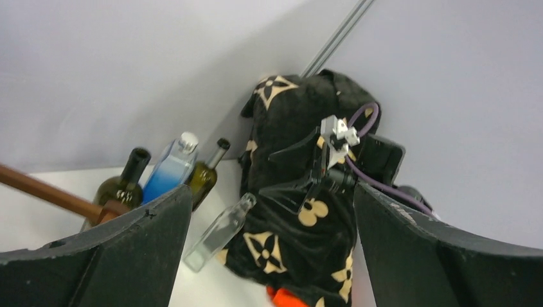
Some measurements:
The camera is separated from point (x=122, y=42) by 53.1 centimetres.
The camera is separated from point (x=35, y=144) by 57.9 centimetres.
The camera is separated from point (x=527, y=89) by 59.3 centimetres.
The camera is separated from point (x=94, y=133) by 64.5 centimetres.
The camera is separated from point (x=43, y=121) by 55.5 centimetres.
